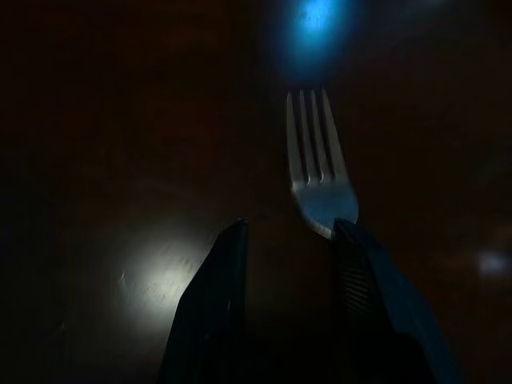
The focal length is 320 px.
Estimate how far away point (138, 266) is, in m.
0.109
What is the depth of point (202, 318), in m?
0.069
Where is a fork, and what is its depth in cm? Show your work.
Pixel: (318, 160)
Opposite edges: (289, 170), (342, 155)
Size in the image = sqrt((342 - 289)^2 + (170 - 155)^2) = 55 px
True size: about 2.2 cm
Depth = focal length * true size / size in the image = 320 * 2.2 / 55 = 12.8 cm
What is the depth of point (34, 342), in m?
0.094
